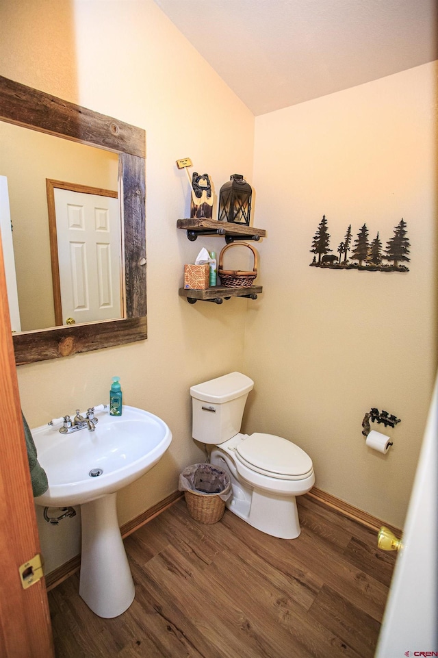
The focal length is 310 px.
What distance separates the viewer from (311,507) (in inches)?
78.4

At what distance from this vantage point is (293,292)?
2.04 m

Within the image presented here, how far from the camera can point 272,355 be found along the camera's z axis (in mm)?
2195

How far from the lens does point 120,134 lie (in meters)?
1.37

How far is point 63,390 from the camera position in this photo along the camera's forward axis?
4.46ft

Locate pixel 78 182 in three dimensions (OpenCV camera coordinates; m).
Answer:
(-0.59, -0.62, 1.31)

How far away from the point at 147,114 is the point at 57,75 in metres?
0.41

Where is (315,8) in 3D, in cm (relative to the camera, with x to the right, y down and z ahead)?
(40, -133, 130)

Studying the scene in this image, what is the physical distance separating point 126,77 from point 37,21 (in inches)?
14.3

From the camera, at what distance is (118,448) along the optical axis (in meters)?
1.38

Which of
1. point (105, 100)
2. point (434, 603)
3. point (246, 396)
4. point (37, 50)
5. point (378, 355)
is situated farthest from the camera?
point (246, 396)

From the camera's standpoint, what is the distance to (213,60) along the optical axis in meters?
1.68

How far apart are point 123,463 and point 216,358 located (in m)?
0.98

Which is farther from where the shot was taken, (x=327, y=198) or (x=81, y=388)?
(x=327, y=198)

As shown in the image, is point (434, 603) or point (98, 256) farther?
point (98, 256)

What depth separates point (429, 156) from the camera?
1.47 m

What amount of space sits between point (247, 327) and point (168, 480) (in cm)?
115

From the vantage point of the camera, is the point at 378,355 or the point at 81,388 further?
the point at 378,355

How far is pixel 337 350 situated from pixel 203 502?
3.87ft

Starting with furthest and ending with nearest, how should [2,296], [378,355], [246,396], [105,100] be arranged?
[246,396] > [378,355] > [105,100] > [2,296]

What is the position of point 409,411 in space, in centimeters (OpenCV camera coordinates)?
(101, 44, 167)

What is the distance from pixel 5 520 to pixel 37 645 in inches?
11.8

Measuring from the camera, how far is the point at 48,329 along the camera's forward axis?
127 cm
